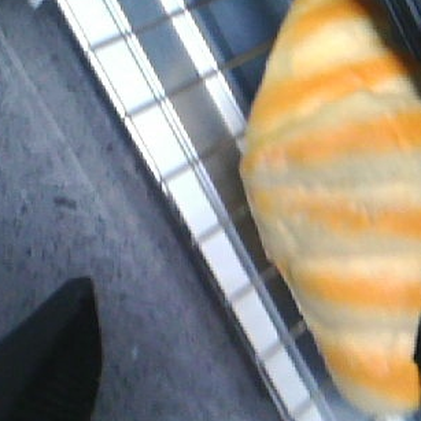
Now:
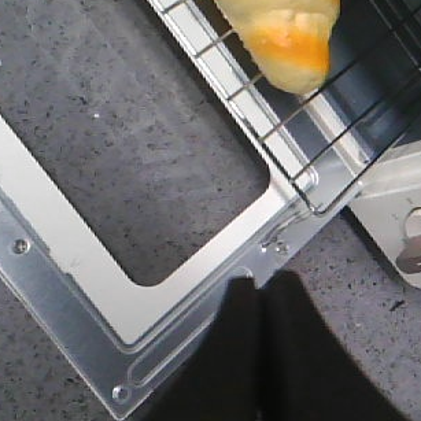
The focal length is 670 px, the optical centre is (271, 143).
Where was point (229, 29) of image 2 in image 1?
[298, 317]
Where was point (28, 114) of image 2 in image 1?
hidden
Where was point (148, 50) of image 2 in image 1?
[169, 279]
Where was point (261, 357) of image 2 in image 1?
on the gripper
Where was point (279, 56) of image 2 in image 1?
[367, 385]
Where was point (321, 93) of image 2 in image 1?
hidden
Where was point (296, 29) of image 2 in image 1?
[397, 355]
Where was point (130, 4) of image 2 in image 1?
[157, 219]
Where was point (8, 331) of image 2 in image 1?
out of view
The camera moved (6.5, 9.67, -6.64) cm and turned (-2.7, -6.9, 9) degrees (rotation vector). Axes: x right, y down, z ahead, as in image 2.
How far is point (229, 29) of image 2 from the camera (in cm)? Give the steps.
Match in image 1: (298, 317)
Lens distortion: small
With the camera's turn undone = (298, 317) rotated by (2.7, 6.9, -9) degrees = (403, 273)
Parallax in y = 273 - 29 = 244 px
Pixels from centre = 273 - 143 = 130 px
Depth = (focal length * move down - pixels from centre * move ahead) / parallax = (670 * 9.67 - 130 * (-6.64)) / 244 = (6478.9 - (-863.2)) / 244 = 7342.1 / 244 = 30.1 cm
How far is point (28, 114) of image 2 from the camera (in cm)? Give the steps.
Match in image 1: hidden, so can't triangulate
Depth ~ 31.9 cm
